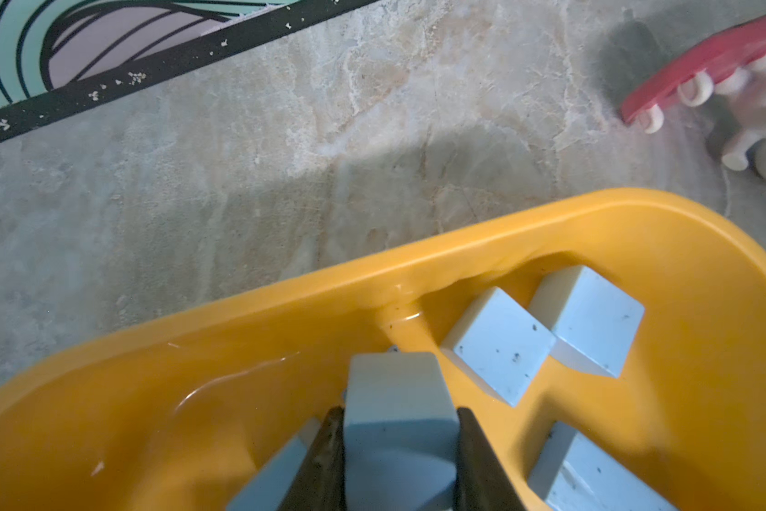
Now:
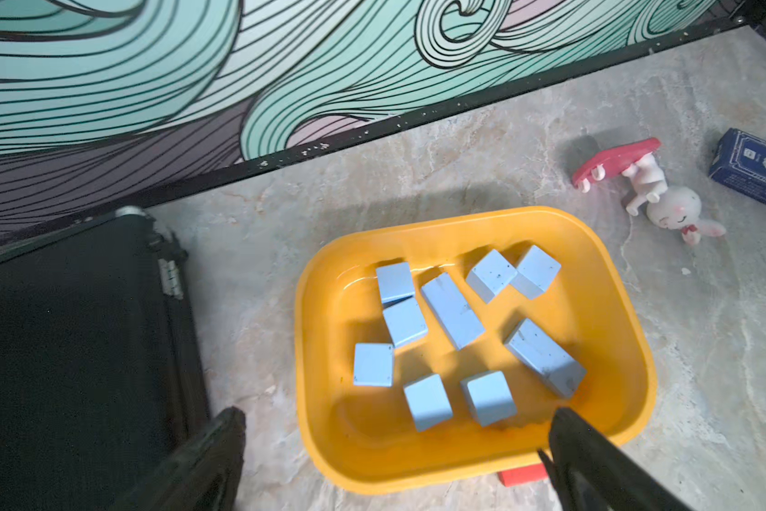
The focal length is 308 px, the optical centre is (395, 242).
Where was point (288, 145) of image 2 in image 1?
[54, 81]
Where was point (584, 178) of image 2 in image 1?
[654, 104]
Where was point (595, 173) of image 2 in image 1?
[689, 92]
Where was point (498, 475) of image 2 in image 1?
out of view
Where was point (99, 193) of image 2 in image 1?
out of view
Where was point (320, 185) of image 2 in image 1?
[115, 165]
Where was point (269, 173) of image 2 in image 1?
out of view
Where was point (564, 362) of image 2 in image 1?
out of view
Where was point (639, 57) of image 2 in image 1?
out of view
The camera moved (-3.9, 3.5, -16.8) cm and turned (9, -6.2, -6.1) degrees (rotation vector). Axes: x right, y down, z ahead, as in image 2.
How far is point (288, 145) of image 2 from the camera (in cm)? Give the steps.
Same point in image 1: (54, 81)
Lens distortion: small, but non-square pixels can throw off triangulation
Depth by eye ≈ 38.6 cm
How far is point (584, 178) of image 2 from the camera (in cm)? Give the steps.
Same point in image 1: (654, 104)
Lens distortion: small, but non-square pixels can throw off triangulation
Depth by eye ≈ 32.0 cm
